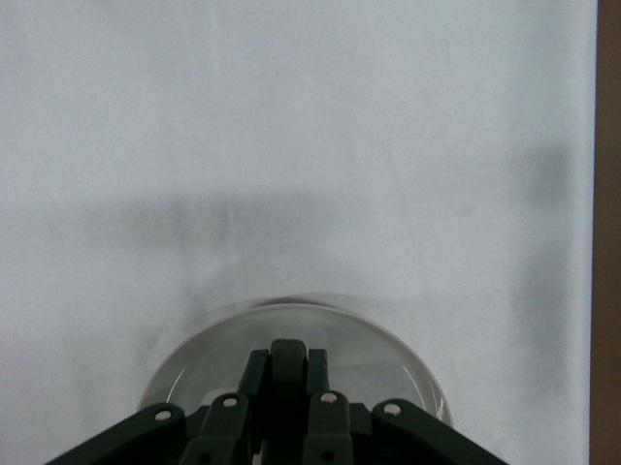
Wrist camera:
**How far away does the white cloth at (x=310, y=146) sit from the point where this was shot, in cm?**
19.9 cm

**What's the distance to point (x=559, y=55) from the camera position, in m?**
0.192 m

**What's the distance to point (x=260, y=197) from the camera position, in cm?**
20.3 cm

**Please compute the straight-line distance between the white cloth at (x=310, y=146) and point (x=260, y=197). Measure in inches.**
1.5 in

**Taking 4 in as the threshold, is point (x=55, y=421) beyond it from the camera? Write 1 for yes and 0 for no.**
1

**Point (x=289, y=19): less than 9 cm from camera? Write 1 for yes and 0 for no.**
0

